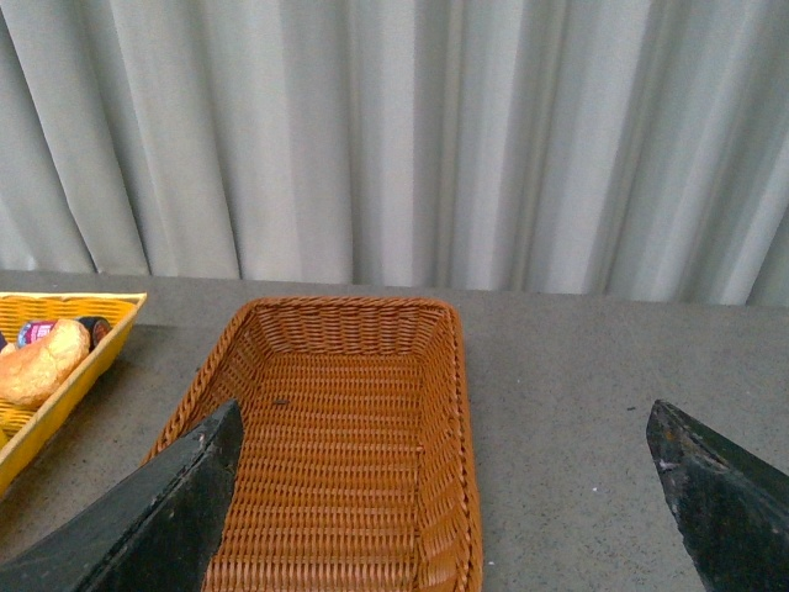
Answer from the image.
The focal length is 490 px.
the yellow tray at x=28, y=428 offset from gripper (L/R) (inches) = left 12.3
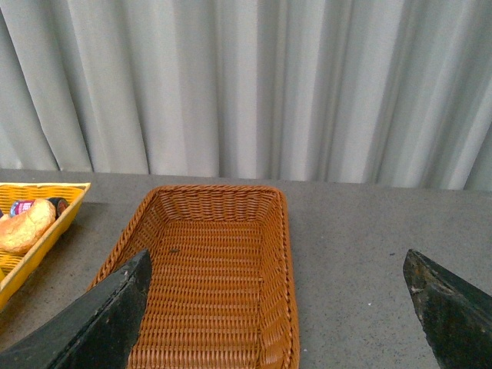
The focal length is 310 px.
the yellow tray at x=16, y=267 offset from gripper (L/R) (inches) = left 12.5
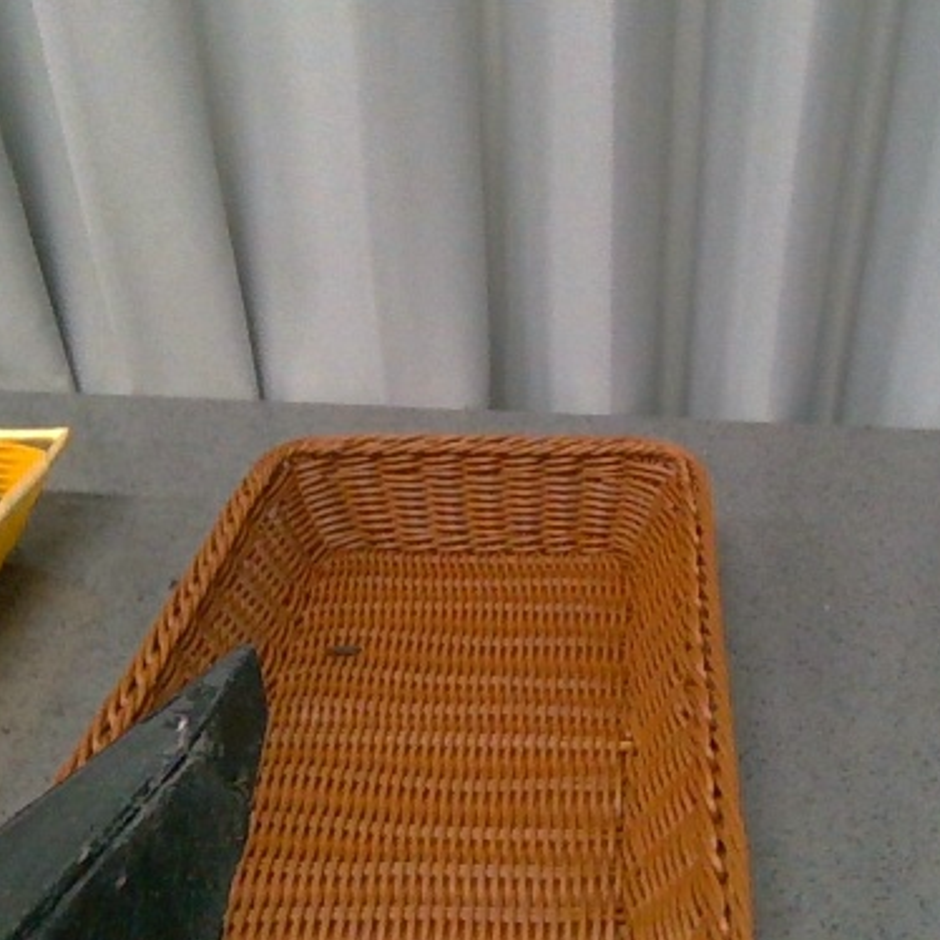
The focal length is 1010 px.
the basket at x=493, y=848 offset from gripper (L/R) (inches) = left 1.6
